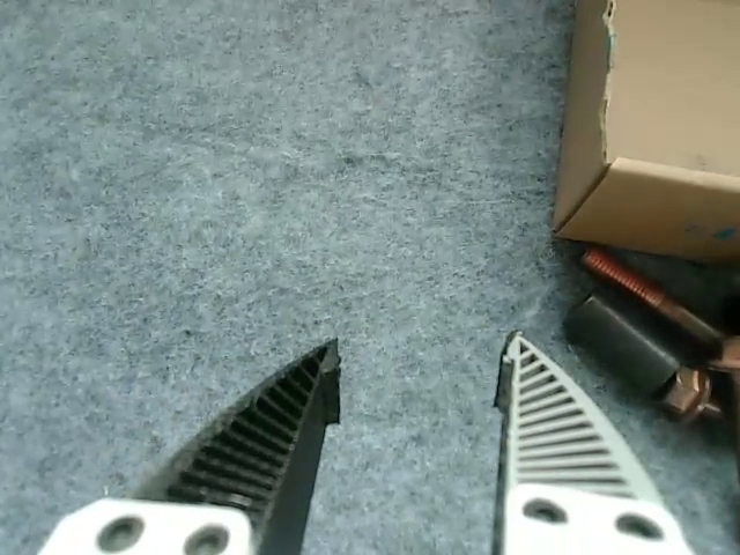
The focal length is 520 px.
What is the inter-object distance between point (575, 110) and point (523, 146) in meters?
0.023

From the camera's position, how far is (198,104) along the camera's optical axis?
0.220 metres

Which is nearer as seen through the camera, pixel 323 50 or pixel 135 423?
pixel 135 423

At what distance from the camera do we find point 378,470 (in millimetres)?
172

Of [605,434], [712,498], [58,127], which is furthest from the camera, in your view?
[58,127]

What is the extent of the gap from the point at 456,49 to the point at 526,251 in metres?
0.095

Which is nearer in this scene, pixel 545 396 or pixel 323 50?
pixel 545 396

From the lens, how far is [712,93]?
0.208 m

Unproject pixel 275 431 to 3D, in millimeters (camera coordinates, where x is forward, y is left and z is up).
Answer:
(99, 18, -29)

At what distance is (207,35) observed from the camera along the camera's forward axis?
231 millimetres

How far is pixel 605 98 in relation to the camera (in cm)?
15.2

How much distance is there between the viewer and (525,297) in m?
0.187

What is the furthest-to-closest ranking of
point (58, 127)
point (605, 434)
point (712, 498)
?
1. point (58, 127)
2. point (712, 498)
3. point (605, 434)

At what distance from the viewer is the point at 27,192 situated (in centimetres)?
21.0

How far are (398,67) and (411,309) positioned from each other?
0.105 meters

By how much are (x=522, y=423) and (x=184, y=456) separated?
0.061m

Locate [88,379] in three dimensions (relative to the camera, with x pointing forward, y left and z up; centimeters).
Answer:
(18.6, 9.9, -3.6)

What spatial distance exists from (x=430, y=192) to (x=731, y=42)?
0.143 meters

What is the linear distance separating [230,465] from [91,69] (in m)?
0.209

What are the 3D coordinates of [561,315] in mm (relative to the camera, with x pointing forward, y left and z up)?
(185, -68, -13)

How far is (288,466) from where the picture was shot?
0.091m

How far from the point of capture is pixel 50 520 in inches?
6.75

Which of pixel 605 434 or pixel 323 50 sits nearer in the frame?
pixel 605 434
